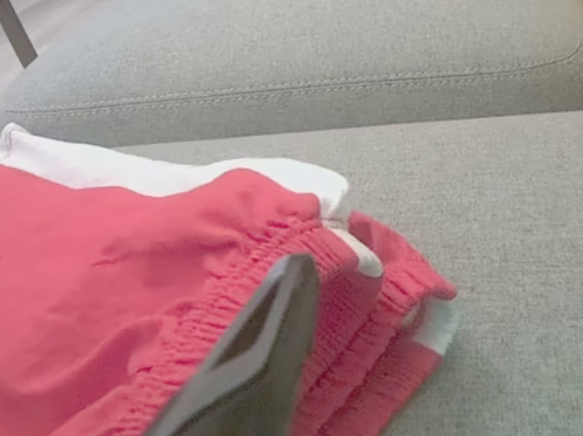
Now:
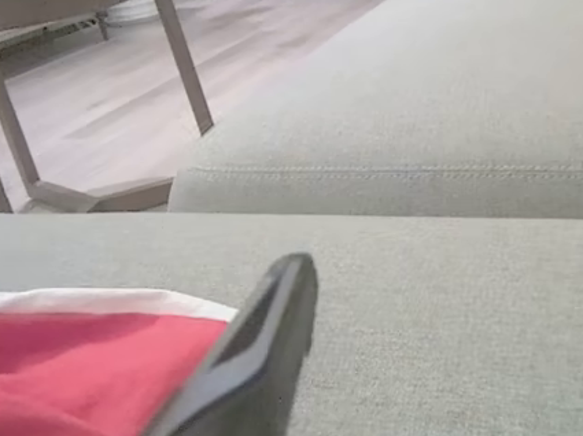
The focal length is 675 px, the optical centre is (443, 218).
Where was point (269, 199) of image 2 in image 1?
[101, 137]
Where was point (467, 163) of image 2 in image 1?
[317, 78]
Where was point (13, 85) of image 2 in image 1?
out of view
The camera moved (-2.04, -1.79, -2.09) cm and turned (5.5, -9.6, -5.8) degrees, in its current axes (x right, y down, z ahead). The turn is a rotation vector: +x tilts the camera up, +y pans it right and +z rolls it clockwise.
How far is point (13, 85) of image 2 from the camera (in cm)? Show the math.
Same point in image 1: out of view, so can't triangulate
Estimated depth ≈ 242.1 cm
